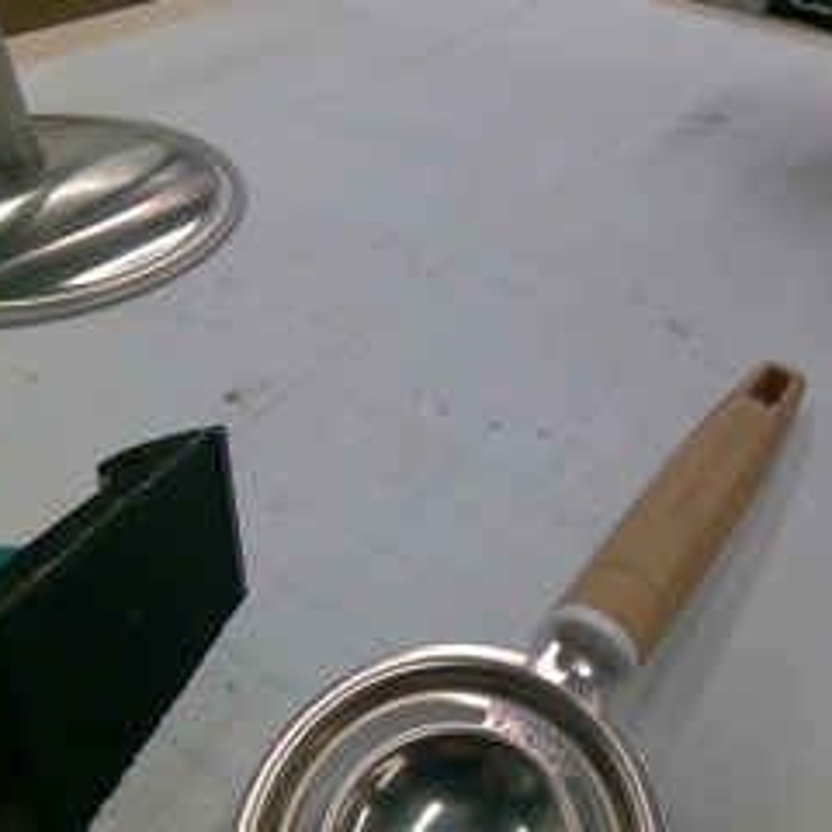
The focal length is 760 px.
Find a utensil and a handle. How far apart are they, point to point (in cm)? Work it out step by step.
Utensil: pixel (466, 736), depth: about 14.5 cm
Handle: pixel (639, 580), depth: about 16.0 cm
Gap across the image: about 4.5 cm
Depth gap = 16.0 - 14.5 = 1.5 cm
Distance = sqrt(gap across the image^2 + depth gap^2) = sqrt(4.5^2 + 1.5^2) = 4.7 cm
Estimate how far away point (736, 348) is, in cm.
25.8
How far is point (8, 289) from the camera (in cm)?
23.1
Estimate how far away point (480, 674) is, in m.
0.152
